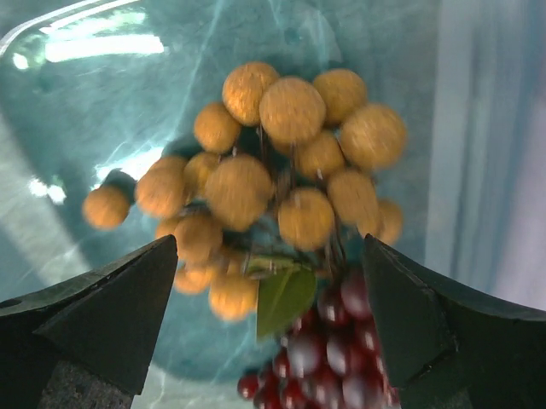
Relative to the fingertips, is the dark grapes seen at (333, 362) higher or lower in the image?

The dark grapes seen at (333, 362) is lower in the image.

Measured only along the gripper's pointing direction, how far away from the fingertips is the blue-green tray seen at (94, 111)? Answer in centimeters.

Around 6.7 centimeters forward.

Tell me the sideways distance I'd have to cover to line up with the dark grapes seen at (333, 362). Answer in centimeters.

Maybe 3.4 centimeters right.

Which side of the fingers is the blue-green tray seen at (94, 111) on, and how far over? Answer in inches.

It's 3.7 inches left.

